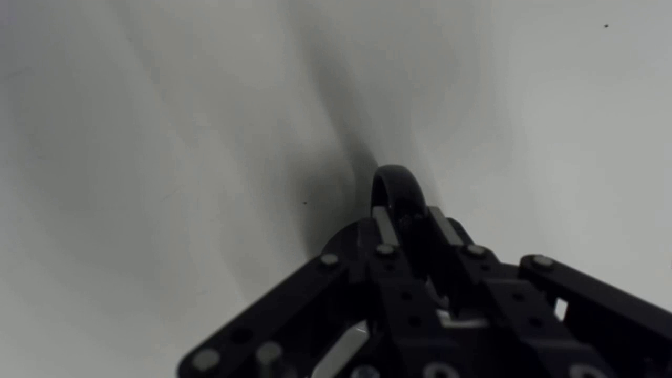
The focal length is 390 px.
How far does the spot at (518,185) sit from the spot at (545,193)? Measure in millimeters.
17 millimeters
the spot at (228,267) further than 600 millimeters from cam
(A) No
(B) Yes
A
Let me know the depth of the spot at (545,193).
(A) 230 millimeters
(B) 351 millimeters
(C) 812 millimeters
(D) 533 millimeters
A
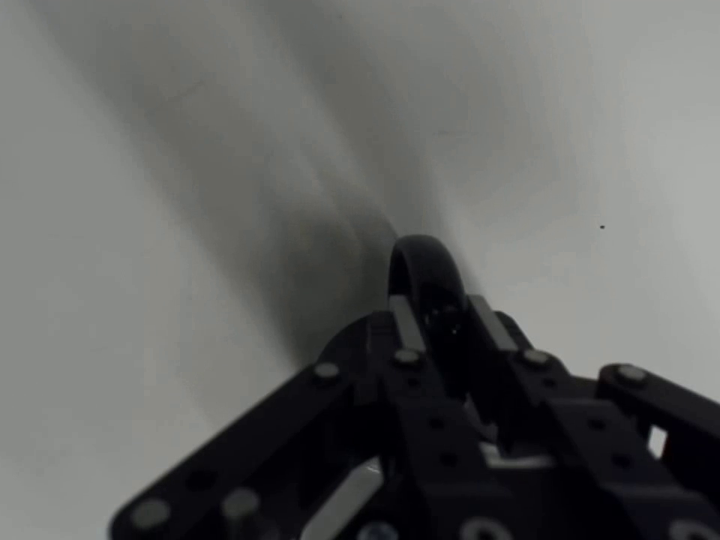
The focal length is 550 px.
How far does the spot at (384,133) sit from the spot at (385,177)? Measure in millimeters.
17 millimeters
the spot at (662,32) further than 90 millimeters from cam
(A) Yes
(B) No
A
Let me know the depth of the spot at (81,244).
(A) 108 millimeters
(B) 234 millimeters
B
